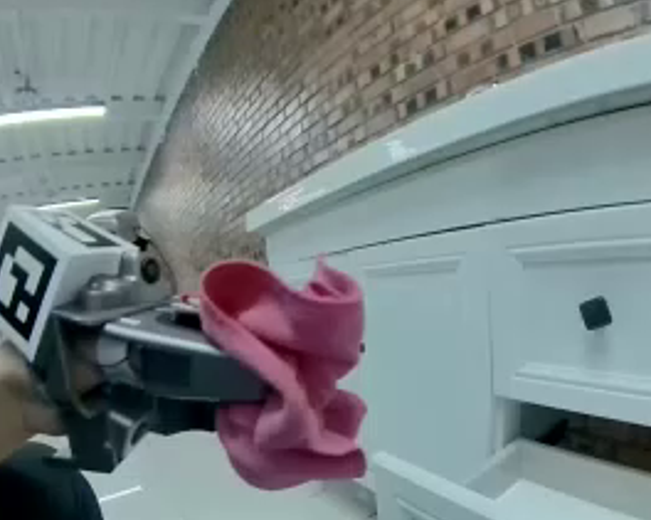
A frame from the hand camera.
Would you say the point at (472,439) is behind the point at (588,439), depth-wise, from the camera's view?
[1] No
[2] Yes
[1]
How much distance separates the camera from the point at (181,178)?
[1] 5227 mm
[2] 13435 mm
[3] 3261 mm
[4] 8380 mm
[3]
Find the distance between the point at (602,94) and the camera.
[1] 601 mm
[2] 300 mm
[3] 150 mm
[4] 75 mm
[2]
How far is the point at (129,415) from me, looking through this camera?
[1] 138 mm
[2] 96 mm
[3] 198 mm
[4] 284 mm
[3]
